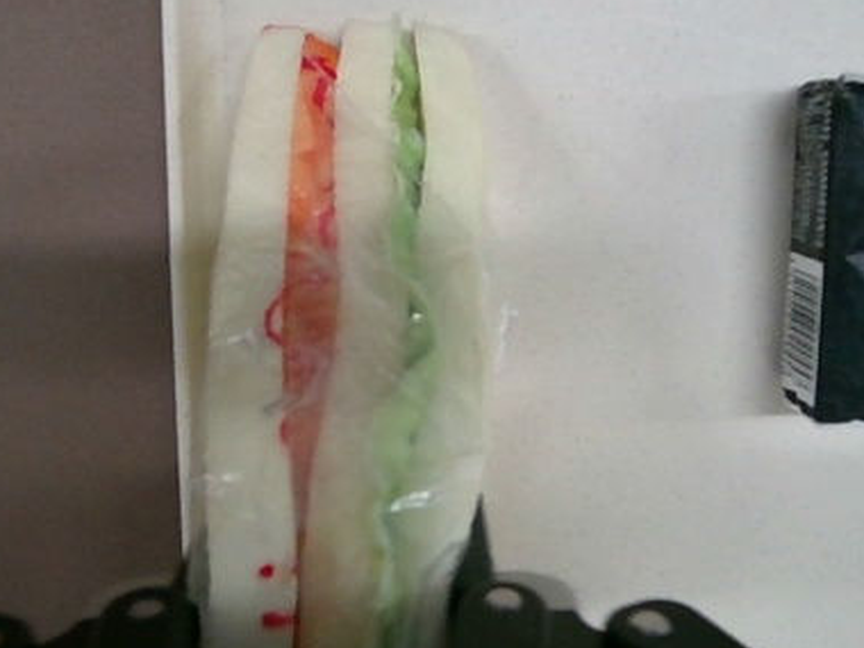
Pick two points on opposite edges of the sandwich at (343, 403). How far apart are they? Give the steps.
True span ≈ 4.5 cm
Opposite edges: (201, 395), (484, 411)
Span in the image = √((484 − 201)² + (411 − 395)²) = 283 px
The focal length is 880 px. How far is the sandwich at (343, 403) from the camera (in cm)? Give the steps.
Distance = focal length × true span / span in the image = 880 × 4.5 / 283 = 14.0 cm
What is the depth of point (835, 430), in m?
0.217
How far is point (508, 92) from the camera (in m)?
0.207
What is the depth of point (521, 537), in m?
0.220
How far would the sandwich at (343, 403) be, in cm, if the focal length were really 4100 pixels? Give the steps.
Distance = focal length × true span / span in the image = 4100 × 4.5 / 283 = 65.2 cm
